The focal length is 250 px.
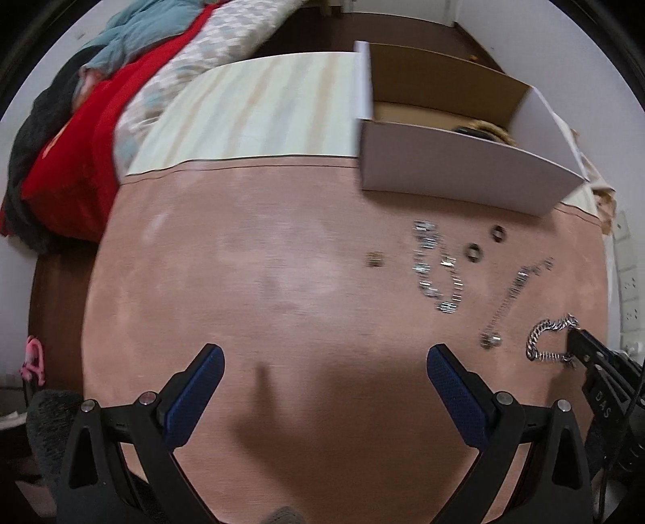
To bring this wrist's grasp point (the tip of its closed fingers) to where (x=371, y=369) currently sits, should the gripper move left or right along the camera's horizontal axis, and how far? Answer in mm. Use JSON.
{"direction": "right", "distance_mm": 30}

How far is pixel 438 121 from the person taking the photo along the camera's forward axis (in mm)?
190

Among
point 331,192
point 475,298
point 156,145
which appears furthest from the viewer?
point 156,145

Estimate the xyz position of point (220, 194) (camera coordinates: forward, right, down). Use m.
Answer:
(0.189, -0.088, -0.067)

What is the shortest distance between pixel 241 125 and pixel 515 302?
0.295 meters

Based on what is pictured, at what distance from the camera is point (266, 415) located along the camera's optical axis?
0.469ft

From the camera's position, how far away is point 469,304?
0.151 meters

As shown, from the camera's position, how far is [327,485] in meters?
0.126

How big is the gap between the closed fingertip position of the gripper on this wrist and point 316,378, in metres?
0.037

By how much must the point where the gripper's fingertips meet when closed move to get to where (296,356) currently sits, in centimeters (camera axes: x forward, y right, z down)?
(2.2, -1.8, 1.9)

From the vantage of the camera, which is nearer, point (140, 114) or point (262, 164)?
point (262, 164)

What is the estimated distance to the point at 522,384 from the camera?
13.0cm

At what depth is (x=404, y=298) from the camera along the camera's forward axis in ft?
0.512

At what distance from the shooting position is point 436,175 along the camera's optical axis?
144mm

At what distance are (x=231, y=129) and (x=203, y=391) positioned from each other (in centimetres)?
23.7

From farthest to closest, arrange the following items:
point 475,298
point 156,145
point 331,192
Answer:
1. point 156,145
2. point 331,192
3. point 475,298

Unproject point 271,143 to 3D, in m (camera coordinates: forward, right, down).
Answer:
(0.198, -0.048, -0.117)

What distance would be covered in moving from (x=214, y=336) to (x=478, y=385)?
0.529ft

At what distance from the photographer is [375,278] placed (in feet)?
0.528

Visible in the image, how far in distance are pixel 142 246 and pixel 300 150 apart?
169 millimetres

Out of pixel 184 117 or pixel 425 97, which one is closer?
pixel 425 97

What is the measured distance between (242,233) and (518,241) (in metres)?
0.223

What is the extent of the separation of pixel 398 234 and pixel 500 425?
138 mm

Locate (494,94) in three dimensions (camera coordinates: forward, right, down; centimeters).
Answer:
(15.2, 16.9, -17.8)

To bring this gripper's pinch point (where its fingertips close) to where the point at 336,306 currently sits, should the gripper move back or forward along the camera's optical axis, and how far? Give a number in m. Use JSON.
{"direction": "forward", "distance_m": 0.028}

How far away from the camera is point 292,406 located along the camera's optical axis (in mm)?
144

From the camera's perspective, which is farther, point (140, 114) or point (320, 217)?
point (140, 114)
